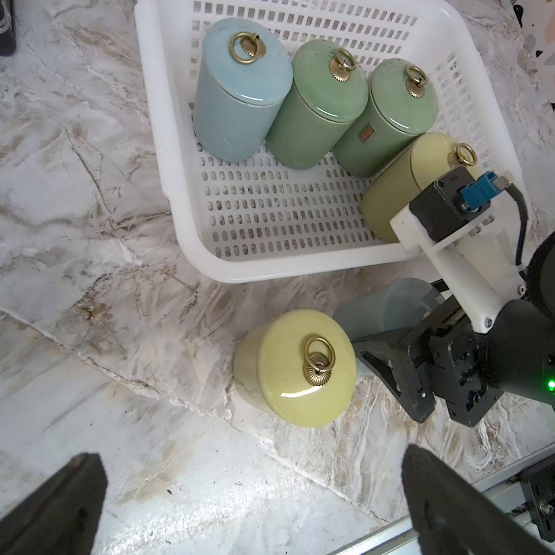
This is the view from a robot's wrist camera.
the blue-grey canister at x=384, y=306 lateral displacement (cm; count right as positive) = +10.8
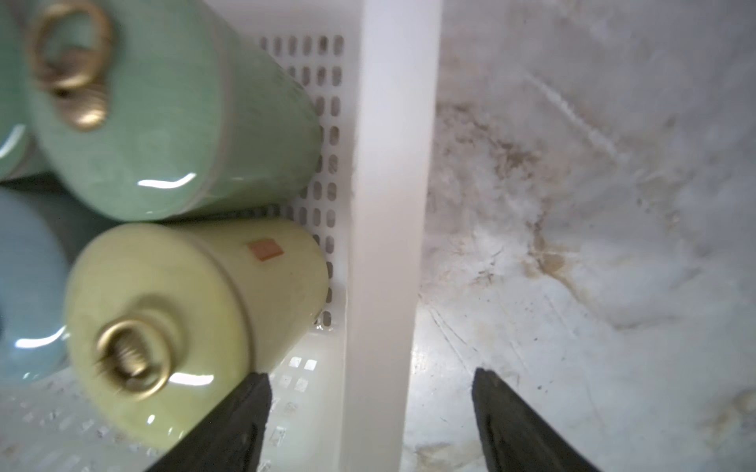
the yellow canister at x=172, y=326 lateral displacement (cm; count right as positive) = -6.2
